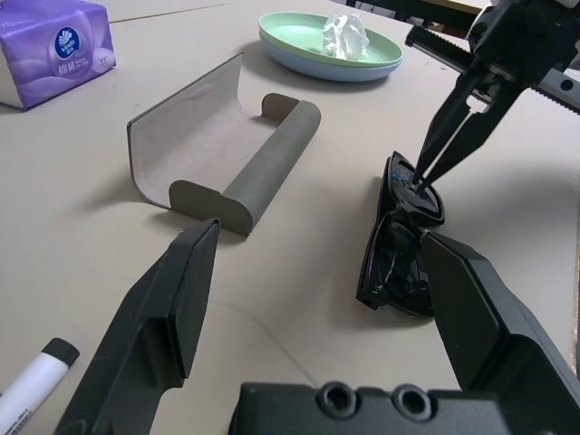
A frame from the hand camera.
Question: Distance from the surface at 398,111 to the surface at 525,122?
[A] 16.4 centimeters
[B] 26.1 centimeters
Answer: A

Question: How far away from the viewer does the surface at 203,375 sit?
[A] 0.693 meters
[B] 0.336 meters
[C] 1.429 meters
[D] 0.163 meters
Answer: D

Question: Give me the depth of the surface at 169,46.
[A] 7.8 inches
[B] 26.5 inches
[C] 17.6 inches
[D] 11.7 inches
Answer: C

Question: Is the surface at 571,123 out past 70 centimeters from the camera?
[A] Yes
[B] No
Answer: B

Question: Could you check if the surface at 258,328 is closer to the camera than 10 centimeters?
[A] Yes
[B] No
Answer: B

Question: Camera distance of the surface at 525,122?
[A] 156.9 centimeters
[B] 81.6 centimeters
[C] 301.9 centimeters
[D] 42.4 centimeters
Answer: D

